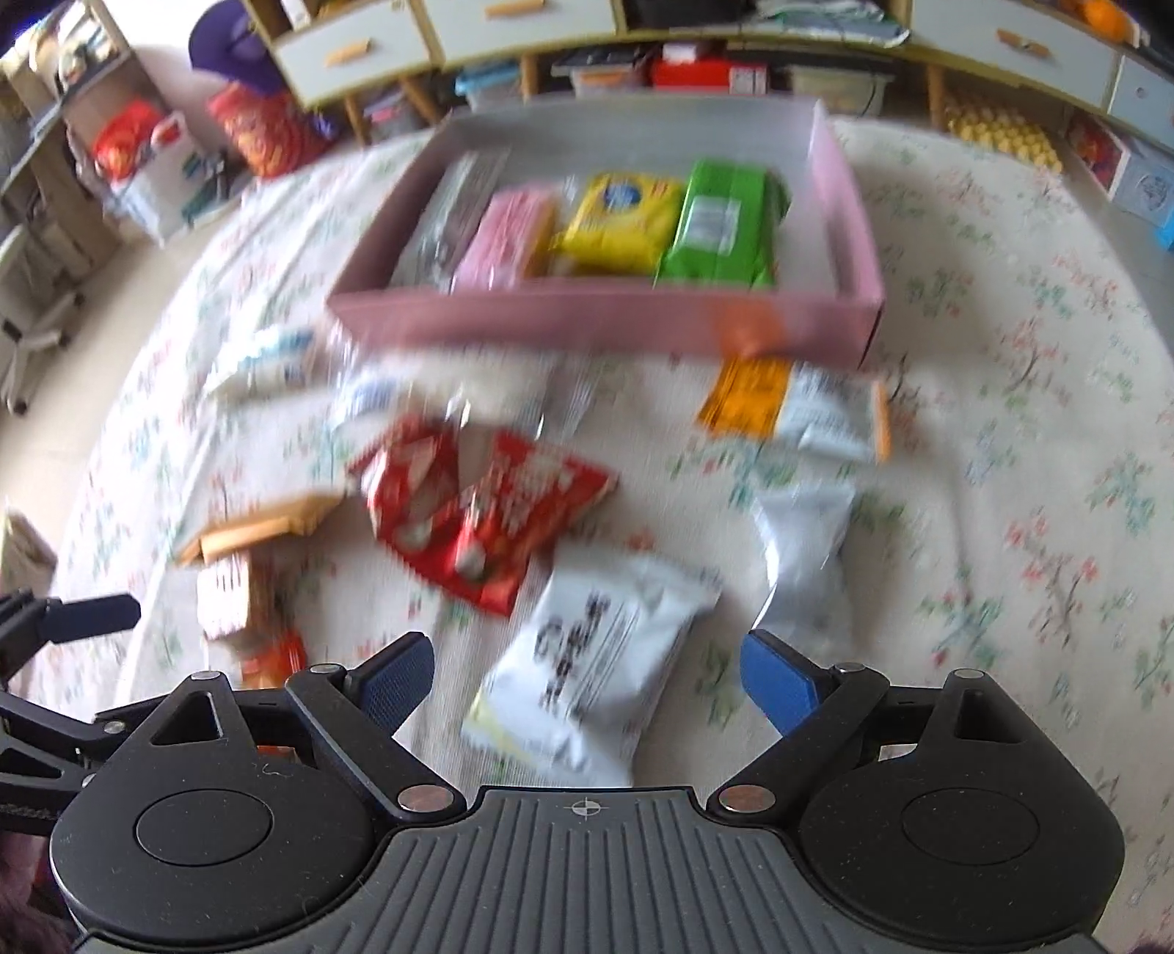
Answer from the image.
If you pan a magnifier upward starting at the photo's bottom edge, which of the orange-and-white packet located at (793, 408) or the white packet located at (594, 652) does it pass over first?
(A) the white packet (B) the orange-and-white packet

A

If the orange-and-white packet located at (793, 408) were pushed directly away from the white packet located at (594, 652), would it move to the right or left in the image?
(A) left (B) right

B

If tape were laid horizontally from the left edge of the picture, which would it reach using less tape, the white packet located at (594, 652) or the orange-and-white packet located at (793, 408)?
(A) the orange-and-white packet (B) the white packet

B

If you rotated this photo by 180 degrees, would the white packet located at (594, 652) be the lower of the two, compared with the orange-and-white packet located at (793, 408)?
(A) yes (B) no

B

